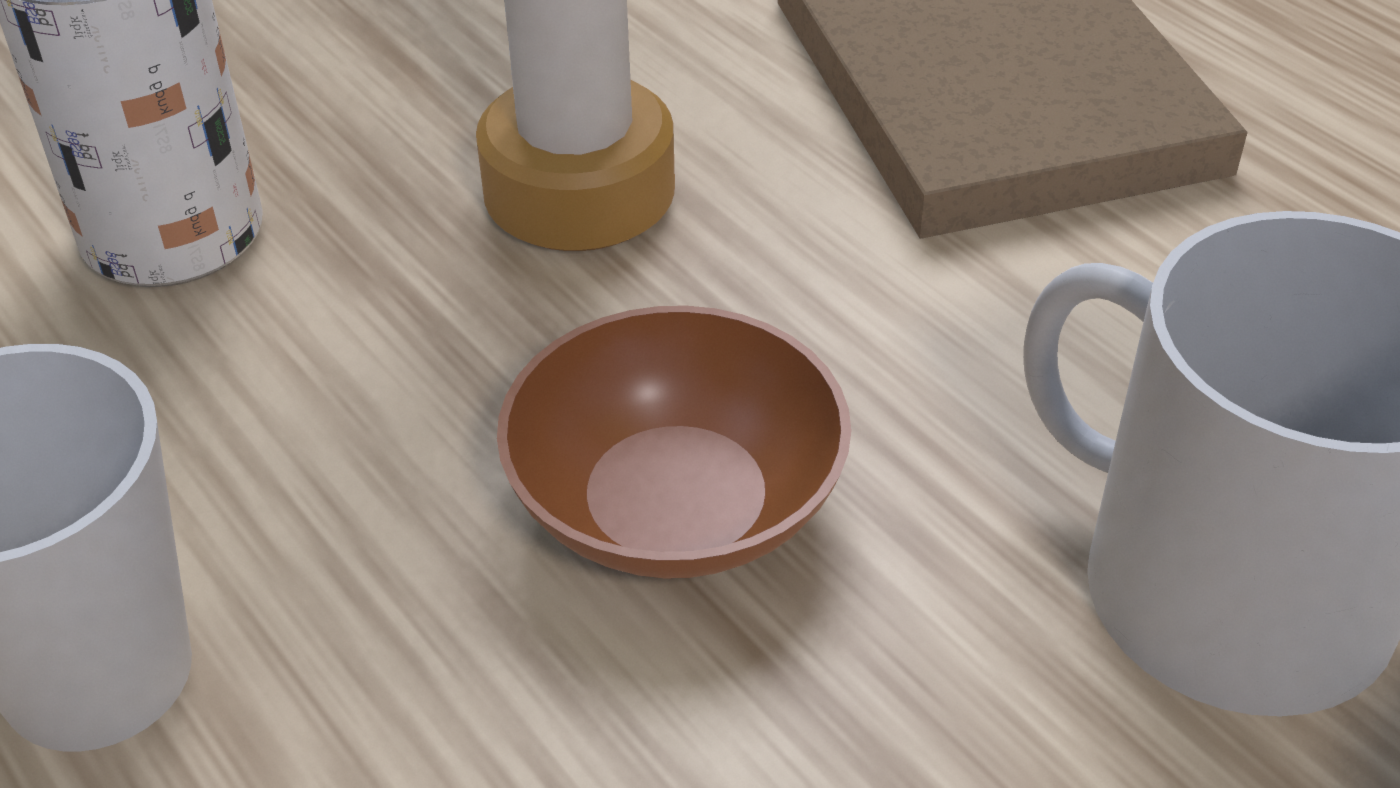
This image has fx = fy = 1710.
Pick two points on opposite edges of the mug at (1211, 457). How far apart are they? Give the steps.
Real size ≈ 13.2 cm
Endpoints: (1211, 225), (1211, 705)
Apparent size = 705 - 225 = 480 px
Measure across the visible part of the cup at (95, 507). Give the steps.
Real size ≈ 10.9 cm
Endpoints: (95, 748), (96, 352)
Apparent size = sqrt((96 - 95)^2 + (748 - 352)^2) = 396 px
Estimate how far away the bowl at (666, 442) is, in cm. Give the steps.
Real size ≈ 10.3 cm
Endpoints: (497, 442), (849, 442)
Apparent size = 849 - 497 = 352 px
Depth = focal length * real size / apparent size = 1710 * 10.3 / 352 = 50.0 cm
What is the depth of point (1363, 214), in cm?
62.7
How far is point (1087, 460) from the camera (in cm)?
50.8
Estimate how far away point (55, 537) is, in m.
0.401
